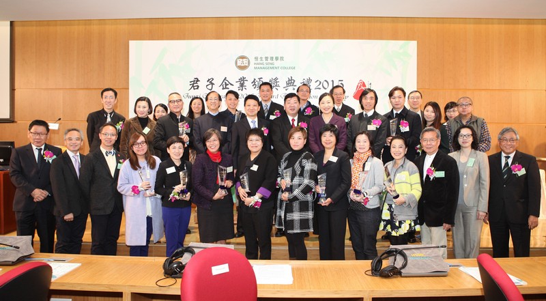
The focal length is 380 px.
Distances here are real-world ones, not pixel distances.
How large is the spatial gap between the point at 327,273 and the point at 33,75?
22.8ft

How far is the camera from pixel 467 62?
669cm

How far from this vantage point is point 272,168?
362 cm

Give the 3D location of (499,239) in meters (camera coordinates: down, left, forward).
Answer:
(0.87, -2.24, 3.78)

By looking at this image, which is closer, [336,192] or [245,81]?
[336,192]

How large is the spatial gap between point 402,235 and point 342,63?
384cm

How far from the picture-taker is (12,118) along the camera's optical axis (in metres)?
6.93

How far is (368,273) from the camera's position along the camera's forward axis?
2.18 meters

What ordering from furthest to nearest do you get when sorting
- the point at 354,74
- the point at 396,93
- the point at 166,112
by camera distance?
1. the point at 354,74
2. the point at 166,112
3. the point at 396,93

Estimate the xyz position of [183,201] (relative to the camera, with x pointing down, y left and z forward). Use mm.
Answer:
(471, 831, 3578)

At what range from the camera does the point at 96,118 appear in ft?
16.1

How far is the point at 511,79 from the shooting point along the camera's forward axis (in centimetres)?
673

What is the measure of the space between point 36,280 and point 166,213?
2.13m

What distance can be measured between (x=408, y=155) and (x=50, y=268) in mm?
3752

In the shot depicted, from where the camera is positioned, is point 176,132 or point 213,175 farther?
point 176,132

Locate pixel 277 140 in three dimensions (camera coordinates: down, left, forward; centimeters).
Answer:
(-11, -5, 432)

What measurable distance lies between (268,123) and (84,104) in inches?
165

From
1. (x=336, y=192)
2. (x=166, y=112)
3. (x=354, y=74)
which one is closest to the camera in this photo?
(x=336, y=192)

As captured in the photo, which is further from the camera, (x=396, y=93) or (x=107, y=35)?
(x=107, y=35)

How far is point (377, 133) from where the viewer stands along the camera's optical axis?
4.20 m

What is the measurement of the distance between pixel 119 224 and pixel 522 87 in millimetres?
6859

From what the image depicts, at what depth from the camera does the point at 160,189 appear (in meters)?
3.52

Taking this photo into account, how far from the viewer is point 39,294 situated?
1.48 metres
